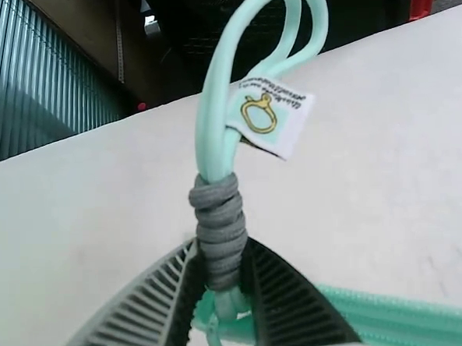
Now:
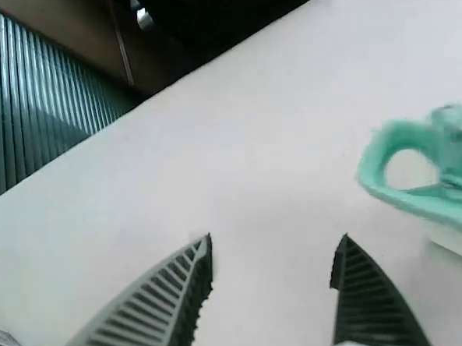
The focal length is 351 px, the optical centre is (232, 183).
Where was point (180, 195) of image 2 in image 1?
[127, 200]
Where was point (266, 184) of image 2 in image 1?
hidden
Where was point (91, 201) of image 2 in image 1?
[20, 186]
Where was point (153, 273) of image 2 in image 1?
on the gripper
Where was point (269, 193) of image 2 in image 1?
hidden
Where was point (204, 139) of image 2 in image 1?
[164, 143]
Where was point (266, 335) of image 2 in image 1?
out of view
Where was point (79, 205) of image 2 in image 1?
[4, 188]
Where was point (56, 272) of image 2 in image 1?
out of view
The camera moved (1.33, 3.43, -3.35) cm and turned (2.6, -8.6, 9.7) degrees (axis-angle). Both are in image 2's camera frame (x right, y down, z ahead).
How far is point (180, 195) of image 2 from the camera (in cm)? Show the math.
In image 1: (127, 200)
Lens distortion: small
Without the rotation = (127, 200) rotated by (-2.6, 8.6, -9.7) degrees = (187, 228)
Disparity in y = 228 − 195 = 33 px
Pixels from centre = 228 − 183 = 45 px
Depth = (focal length × move down − pixels from centre × move ahead) ÷ disparity = (351 × 3.43 − 45 × (-3.35)) ÷ 33 = (1203.93 − (-150.75)) ÷ 33 = 1354.68 ÷ 33 = 41.1 cm
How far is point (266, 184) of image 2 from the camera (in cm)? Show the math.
In image 1: hidden, so can't triangulate
Estimated depth ≈ 37.0 cm
